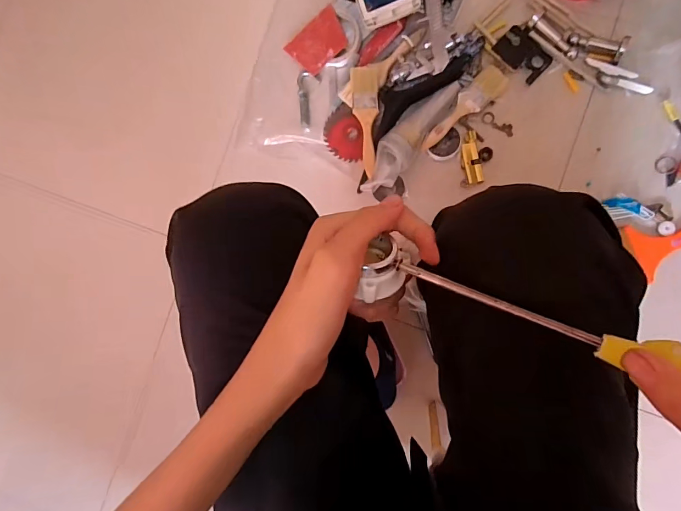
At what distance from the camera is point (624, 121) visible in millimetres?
626

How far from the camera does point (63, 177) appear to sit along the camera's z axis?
127.6cm

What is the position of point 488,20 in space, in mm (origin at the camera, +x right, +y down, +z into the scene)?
(265, -418, 679)

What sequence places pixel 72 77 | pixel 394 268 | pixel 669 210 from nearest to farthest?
1. pixel 394 268
2. pixel 669 210
3. pixel 72 77

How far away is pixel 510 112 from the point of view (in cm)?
66.3

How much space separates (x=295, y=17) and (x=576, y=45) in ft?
1.67

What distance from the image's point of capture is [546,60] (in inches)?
25.45

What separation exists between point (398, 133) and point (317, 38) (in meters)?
0.24

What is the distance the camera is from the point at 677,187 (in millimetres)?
607

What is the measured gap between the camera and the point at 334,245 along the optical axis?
0.20 m

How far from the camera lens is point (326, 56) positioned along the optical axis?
2.360 feet

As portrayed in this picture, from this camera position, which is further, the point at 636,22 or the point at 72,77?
the point at 72,77

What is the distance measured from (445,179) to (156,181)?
41.01 inches

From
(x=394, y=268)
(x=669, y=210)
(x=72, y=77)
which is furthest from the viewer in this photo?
(x=72, y=77)

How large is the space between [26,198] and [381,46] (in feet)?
4.64

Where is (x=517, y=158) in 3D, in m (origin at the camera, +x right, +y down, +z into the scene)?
(0.308, -0.168, 0.661)

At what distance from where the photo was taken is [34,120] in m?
1.16

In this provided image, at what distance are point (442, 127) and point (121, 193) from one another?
1193 millimetres

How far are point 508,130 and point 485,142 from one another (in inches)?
1.70

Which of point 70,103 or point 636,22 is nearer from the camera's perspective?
point 636,22

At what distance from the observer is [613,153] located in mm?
631

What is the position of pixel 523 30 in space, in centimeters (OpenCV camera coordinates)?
(31.8, -38.8, 65.6)
